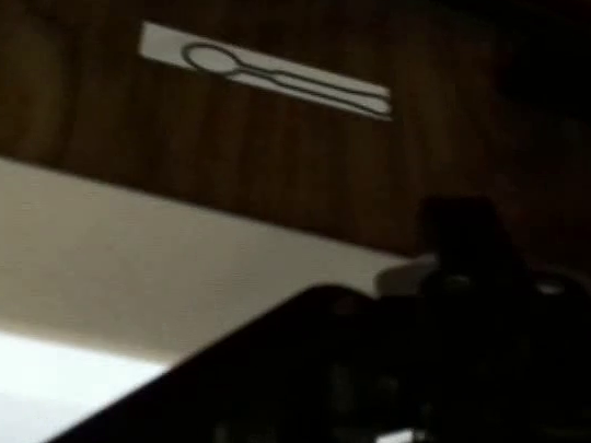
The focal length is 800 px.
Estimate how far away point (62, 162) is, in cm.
17.5
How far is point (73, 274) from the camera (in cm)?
15.9
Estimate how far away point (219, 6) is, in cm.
22.5
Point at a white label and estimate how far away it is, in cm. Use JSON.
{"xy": [265, 69], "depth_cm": 21.6}
